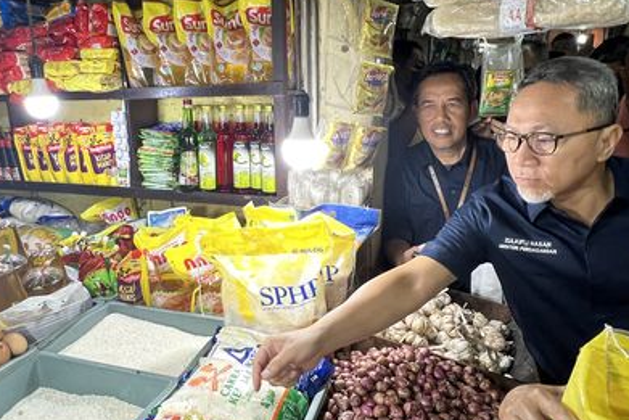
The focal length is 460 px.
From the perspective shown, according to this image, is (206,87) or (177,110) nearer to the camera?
(206,87)

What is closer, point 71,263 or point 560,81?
point 560,81

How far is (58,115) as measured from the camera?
11.1 feet

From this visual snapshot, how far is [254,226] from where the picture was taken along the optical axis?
1.87 metres

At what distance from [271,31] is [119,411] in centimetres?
186

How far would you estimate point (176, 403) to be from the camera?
1.33 m

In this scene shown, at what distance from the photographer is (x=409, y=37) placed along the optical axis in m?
3.57

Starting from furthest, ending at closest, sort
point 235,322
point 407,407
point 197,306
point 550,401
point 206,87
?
point 206,87
point 197,306
point 235,322
point 407,407
point 550,401

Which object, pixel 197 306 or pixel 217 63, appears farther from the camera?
pixel 217 63

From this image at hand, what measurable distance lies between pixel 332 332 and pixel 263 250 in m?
0.44

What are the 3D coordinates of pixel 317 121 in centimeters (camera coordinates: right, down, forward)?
(0, -47, 241)

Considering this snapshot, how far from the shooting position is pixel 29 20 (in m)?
2.77

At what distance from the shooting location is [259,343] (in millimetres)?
1600

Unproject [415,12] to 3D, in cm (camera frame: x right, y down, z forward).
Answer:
(74, -150, 353)

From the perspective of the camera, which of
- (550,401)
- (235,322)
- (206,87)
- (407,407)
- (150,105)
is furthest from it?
(150,105)

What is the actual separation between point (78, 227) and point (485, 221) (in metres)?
2.81

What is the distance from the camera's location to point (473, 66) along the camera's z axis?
165 inches

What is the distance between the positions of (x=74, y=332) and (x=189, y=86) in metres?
1.44

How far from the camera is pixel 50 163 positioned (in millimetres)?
3040

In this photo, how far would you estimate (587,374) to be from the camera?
2.66 feet

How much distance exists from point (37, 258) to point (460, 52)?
12.8 ft

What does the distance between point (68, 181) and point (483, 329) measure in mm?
2713

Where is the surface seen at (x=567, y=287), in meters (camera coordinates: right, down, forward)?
(0.88, 0.27, 1.75)
